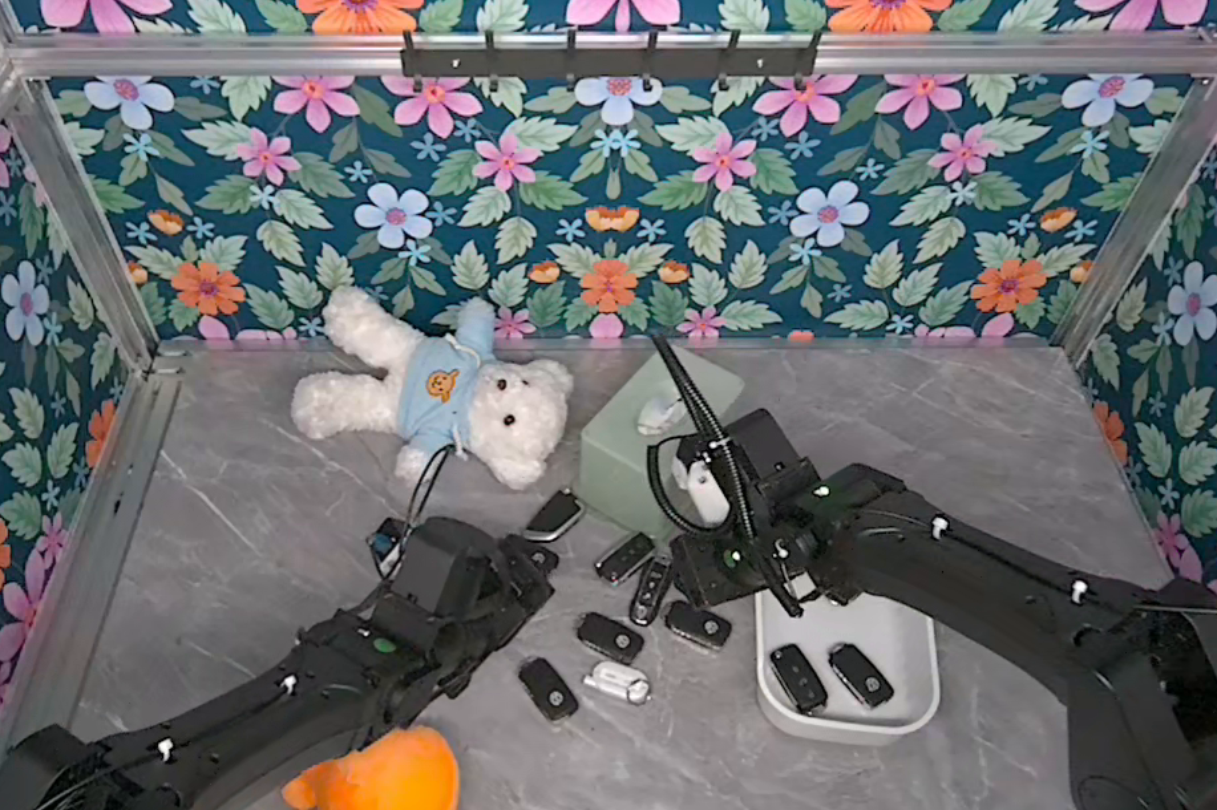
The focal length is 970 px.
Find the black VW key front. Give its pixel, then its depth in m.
(553, 700), 0.919 m
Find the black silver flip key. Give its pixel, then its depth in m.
(562, 513), 1.050 m
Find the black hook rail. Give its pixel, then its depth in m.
(655, 63), 0.932 m
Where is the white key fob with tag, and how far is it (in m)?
(633, 685), 0.931 m
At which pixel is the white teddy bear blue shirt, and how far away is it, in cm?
(453, 397), 106.5 cm
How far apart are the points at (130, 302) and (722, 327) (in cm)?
73.5
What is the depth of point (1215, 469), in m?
1.012
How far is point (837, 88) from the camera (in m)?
1.000
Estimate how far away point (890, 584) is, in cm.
61.8
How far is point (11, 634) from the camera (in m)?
1.004
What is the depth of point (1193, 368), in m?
1.041
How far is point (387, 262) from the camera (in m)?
1.164
